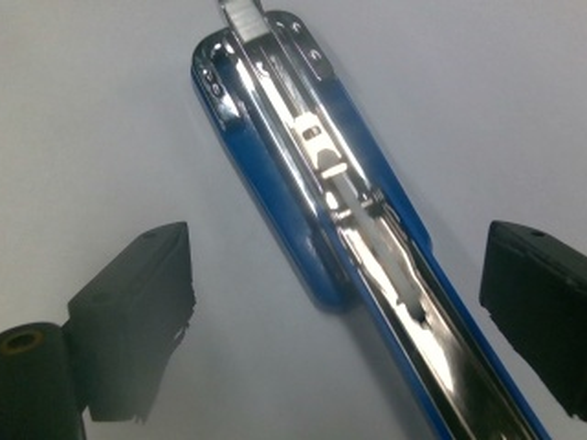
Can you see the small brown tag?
no
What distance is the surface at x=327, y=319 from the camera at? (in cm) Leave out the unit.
14.6
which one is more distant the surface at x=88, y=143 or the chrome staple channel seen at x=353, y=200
surface at x=88, y=143
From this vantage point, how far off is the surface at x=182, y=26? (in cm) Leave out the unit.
19.9
